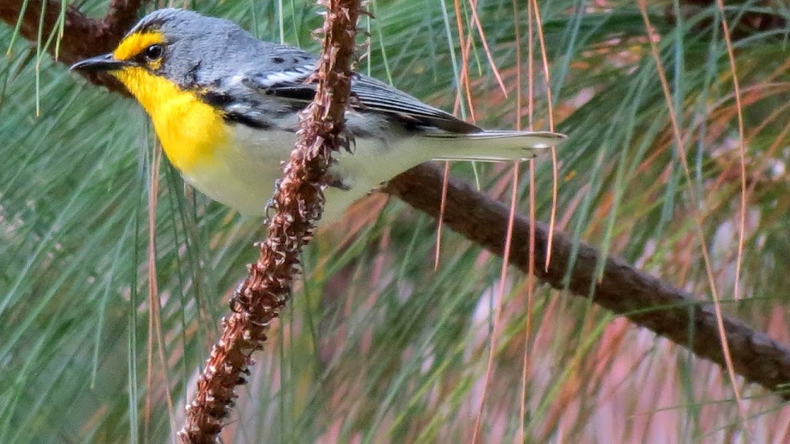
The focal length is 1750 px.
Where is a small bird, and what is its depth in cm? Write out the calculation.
Location: (260, 105)
Endpoints: (71, 67), (550, 148)
Apparent span = √((550 - 71)² + (148 - 67)²) = 486 px
Physical span ≈ 12.3 cm
Distance from the camera = focal length × physical span / apparent span = 1750 × 12.3 / 486 = 44.3 cm
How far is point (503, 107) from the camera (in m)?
0.46
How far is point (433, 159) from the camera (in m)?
0.44
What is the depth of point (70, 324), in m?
0.43
